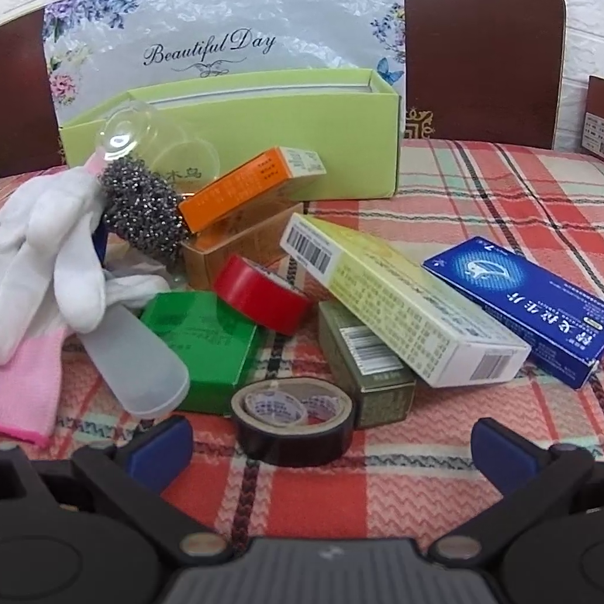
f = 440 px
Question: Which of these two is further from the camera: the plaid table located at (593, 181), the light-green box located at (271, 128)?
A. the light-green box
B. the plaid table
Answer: B.

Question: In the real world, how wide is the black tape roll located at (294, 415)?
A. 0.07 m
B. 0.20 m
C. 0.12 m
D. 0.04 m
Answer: D.

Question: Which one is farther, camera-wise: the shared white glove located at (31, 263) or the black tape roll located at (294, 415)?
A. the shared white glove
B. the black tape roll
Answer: A.

